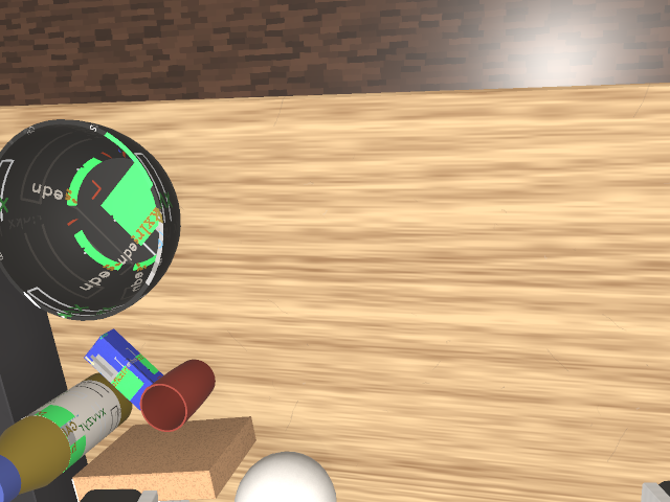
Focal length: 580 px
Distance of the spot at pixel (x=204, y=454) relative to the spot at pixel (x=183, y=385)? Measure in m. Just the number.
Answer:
0.045
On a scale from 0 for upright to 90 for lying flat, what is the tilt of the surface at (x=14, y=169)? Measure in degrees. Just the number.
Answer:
8
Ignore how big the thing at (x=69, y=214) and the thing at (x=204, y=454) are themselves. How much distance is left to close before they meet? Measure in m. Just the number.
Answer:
0.096
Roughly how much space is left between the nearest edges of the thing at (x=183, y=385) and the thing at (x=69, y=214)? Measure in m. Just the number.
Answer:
0.051
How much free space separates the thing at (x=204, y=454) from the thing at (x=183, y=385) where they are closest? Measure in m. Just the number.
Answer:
0.015
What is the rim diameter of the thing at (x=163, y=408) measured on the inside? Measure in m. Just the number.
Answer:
0.030
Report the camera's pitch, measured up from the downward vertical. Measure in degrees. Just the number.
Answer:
17
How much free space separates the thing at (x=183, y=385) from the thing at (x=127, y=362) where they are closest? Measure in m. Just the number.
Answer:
0.005
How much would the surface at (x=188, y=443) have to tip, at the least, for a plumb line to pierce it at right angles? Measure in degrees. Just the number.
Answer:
90
